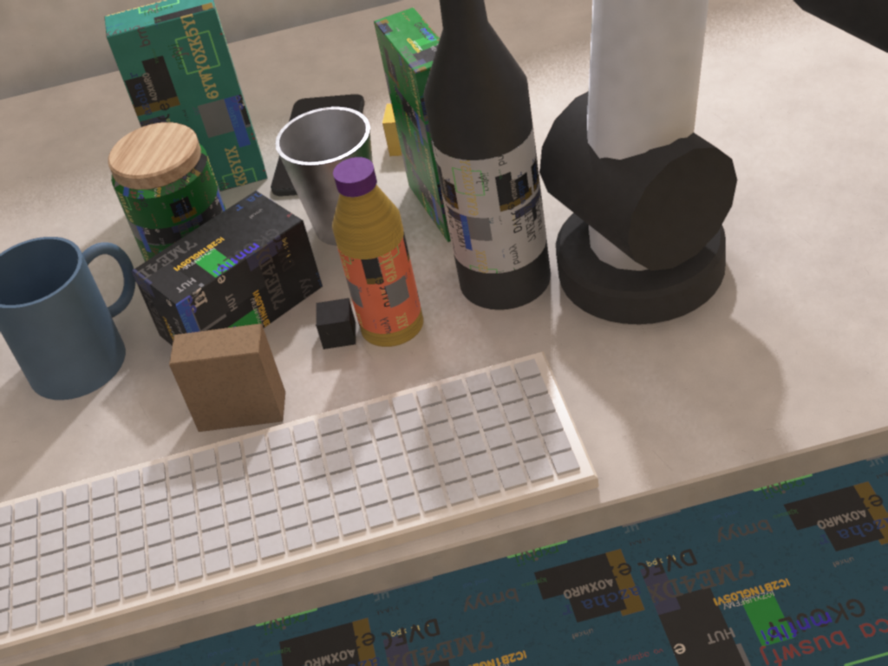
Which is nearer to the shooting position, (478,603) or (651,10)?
(651,10)

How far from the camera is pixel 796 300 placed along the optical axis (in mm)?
960

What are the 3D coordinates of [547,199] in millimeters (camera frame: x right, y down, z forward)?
(91, -118, 1093)

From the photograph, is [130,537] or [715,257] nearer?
[130,537]

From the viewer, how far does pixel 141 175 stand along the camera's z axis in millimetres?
1004

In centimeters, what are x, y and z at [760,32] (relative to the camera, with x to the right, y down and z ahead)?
(31.3, -29.6, 122.8)

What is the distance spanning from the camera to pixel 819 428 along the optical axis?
2.848 ft

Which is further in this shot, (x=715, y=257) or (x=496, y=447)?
(x=715, y=257)

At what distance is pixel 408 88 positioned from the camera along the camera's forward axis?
0.991m

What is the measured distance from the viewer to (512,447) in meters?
0.875

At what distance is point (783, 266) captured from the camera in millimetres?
988

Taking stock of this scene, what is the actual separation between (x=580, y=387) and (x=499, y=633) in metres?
0.938

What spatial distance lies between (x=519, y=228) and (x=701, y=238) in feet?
0.448

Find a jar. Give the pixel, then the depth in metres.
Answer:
(163, 185), 1.011 metres

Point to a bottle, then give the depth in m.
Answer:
(375,257), 0.925 m

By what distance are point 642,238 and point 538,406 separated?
14.2cm

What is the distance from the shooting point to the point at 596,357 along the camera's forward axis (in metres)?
0.948

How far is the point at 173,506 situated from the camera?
34.79 inches

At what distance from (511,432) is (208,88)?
1.437 feet
